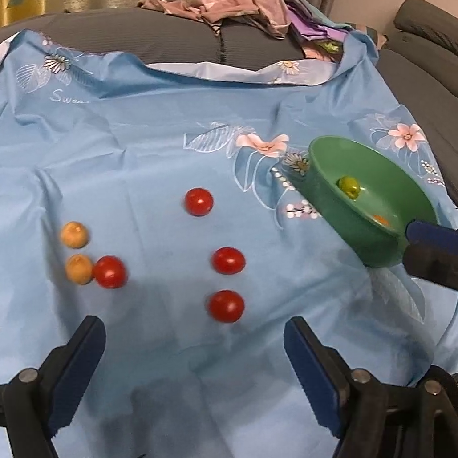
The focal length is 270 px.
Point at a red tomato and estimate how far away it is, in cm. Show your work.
Position in the image: (225, 306)
Edge pixels: (208, 306), (244, 306)
Span in pixels = 244 − 208 = 36 px
True span ≈ 3.0 cm
Distance = focal length × true span / span in pixels = 270 × 3.0 / 36 = 22.5 cm
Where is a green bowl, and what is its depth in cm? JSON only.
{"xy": [391, 195], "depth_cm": 34.6}
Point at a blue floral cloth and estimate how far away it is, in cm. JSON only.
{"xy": [196, 432], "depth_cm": 14.8}
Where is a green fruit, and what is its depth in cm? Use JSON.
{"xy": [349, 185], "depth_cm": 35.1}
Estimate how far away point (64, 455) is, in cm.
13.2
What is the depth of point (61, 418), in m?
0.061
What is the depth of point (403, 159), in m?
0.551
